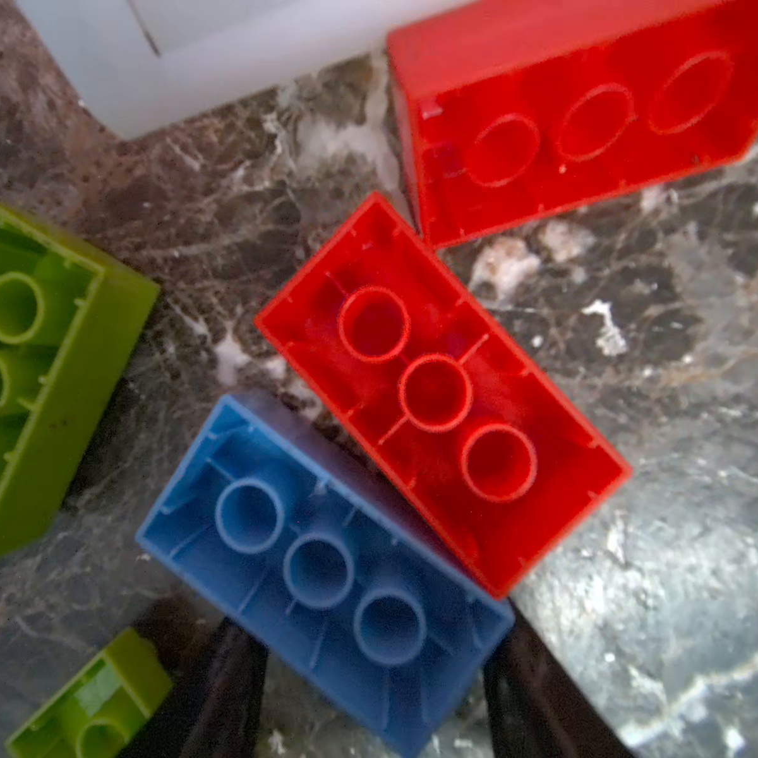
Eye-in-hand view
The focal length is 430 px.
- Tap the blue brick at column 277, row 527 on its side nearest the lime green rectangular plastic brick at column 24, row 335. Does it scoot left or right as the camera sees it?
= right
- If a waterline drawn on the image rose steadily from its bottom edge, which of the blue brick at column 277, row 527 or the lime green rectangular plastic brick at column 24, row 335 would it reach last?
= the lime green rectangular plastic brick
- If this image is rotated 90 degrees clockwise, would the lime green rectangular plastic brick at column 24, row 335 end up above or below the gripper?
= above
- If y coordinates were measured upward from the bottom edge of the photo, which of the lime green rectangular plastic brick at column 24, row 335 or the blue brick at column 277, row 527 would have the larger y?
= the lime green rectangular plastic brick
